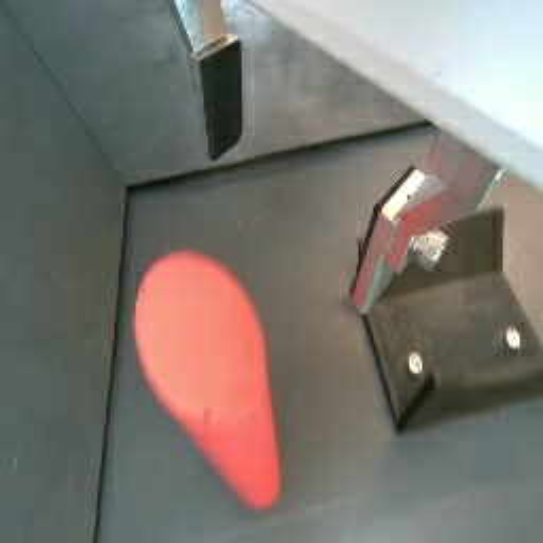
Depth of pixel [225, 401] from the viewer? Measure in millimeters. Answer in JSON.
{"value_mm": 97}
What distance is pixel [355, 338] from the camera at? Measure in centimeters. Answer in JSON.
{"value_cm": 26.4}
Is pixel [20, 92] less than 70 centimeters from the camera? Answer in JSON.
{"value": true}
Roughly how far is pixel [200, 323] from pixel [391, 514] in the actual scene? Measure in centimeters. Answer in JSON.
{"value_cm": 17.8}
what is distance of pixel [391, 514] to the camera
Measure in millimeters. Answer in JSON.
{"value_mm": 211}
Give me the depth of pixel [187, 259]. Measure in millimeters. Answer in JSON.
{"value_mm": 119}
